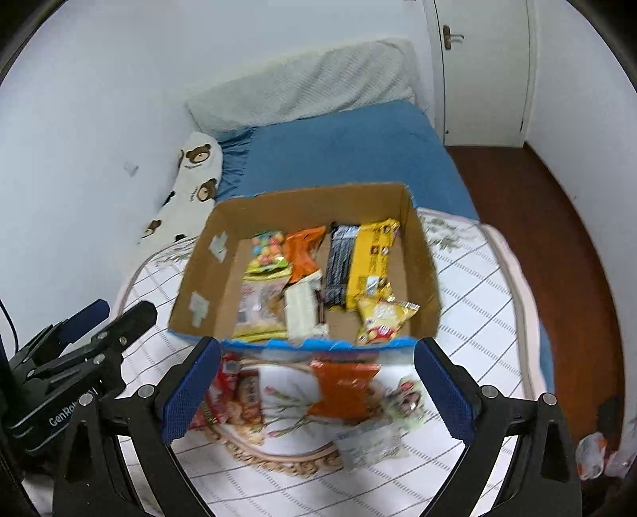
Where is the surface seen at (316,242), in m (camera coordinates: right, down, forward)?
(-0.003, -0.045, 0.417)

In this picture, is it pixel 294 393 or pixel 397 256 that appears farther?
pixel 397 256

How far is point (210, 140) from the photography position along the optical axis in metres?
1.276

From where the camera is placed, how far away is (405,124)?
107.4 cm

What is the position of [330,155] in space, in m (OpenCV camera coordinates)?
(0.059, -0.540, 1.082)

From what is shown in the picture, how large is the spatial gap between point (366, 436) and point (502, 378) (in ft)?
0.673

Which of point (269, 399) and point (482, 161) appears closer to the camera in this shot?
point (269, 399)

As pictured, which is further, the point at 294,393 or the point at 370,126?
the point at 370,126

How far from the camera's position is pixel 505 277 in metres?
0.327

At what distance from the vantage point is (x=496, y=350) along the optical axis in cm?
26.7

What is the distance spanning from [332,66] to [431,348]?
5.190ft

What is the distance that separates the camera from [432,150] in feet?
3.061

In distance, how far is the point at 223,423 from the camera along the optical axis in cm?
30.2

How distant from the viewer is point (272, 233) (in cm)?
44.1

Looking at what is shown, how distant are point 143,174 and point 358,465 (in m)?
1.471

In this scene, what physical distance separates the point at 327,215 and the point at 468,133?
1.805 meters

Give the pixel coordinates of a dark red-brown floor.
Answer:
(557, 223)

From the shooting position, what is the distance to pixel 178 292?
0.305 m
